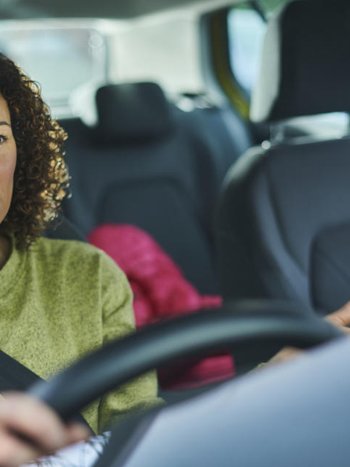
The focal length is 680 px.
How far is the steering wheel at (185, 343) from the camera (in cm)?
60.7
